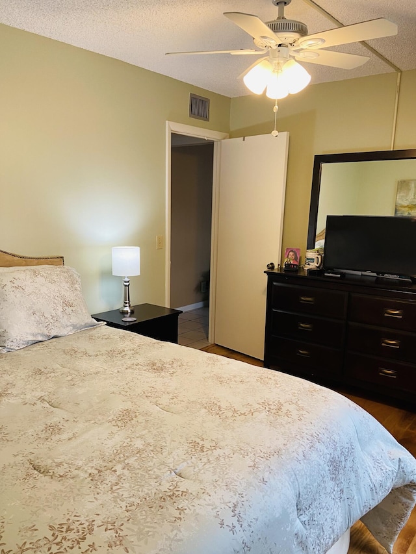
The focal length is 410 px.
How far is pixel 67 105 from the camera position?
2.80m

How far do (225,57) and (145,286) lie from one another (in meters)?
1.89

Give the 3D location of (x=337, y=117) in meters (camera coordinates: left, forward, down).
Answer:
(-1.11, 3.49, -1.36)

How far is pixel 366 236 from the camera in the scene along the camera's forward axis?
3.27 metres

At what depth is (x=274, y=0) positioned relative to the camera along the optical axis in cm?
206

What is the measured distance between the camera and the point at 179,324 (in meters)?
5.18

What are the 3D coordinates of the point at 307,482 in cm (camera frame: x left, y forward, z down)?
(-30, 125, 63)

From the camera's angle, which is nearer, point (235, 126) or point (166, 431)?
point (166, 431)

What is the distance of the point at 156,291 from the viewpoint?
12.1 feet

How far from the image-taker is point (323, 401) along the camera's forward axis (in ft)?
5.22

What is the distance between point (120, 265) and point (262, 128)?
6.69 feet

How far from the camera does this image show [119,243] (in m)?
3.28

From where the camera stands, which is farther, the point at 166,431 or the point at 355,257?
the point at 355,257

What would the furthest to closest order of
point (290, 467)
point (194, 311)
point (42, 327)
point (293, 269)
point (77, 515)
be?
1. point (194, 311)
2. point (293, 269)
3. point (42, 327)
4. point (290, 467)
5. point (77, 515)

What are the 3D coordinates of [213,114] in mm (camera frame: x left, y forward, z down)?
(-54, 3977, -1581)

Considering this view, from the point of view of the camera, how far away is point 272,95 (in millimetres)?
2129

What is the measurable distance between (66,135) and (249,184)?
172 centimetres

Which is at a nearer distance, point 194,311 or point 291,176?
point 291,176

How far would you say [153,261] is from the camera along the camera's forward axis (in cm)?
360

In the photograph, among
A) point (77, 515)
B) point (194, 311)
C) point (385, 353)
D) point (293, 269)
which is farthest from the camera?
point (194, 311)

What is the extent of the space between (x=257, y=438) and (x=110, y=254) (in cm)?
224

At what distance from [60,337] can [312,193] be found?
2.45 meters

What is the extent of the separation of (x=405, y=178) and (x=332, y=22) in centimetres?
133
